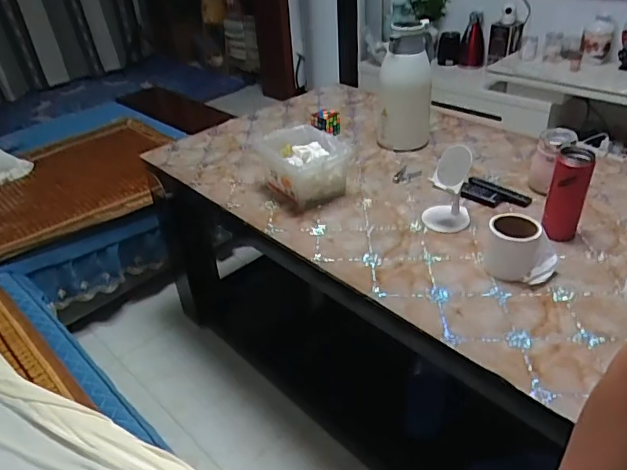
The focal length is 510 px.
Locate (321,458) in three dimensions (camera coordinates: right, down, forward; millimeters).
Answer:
(21, 585, 1336)

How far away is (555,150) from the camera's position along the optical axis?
1133 mm

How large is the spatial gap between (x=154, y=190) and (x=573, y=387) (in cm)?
117.5

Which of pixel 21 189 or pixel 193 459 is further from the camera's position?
pixel 21 189

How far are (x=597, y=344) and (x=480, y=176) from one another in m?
0.559

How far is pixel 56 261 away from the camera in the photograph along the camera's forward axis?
1517 millimetres

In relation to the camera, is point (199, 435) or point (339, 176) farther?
point (199, 435)

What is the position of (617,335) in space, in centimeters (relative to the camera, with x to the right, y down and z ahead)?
(48.2, 16.0, 81.2)

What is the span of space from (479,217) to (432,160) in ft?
1.175

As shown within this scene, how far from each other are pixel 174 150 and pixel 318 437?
34.17 inches

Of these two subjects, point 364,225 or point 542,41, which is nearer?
point 364,225

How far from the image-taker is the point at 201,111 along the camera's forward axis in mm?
2112

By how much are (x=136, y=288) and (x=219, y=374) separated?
0.472 meters

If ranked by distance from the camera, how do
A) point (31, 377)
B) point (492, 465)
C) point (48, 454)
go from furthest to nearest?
point (492, 465)
point (31, 377)
point (48, 454)

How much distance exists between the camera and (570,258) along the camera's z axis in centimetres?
98.8

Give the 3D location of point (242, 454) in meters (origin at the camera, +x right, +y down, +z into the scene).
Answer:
(-0.191, 0.587, 1.368)

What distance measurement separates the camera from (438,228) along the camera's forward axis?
1089 mm

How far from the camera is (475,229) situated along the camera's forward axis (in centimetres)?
108.6

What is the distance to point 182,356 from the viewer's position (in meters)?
1.666

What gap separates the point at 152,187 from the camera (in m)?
1.519

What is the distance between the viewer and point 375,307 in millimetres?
918

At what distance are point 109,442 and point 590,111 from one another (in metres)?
2.555

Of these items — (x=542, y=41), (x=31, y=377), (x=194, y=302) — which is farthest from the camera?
(x=542, y=41)
